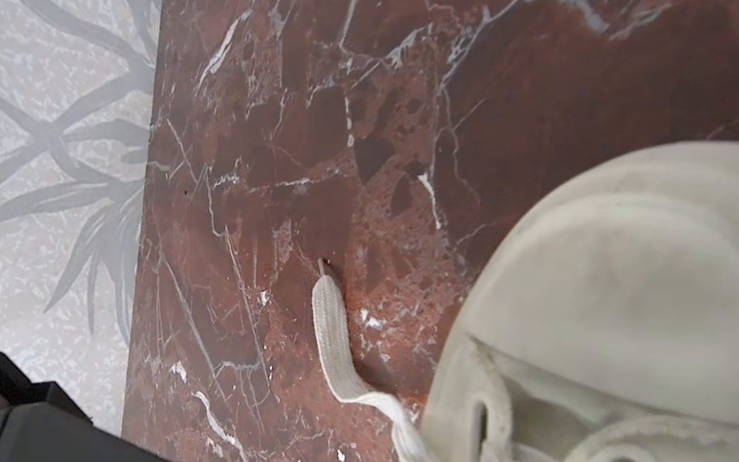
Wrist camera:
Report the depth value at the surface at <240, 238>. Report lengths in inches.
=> About 15 inches.
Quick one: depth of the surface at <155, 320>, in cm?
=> About 54 centimeters.
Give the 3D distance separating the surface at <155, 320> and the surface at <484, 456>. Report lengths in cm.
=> About 50 centimeters.
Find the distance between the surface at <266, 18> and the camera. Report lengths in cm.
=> About 38 centimeters.
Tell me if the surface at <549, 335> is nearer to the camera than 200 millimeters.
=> Yes.
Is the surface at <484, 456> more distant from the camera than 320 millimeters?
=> No.
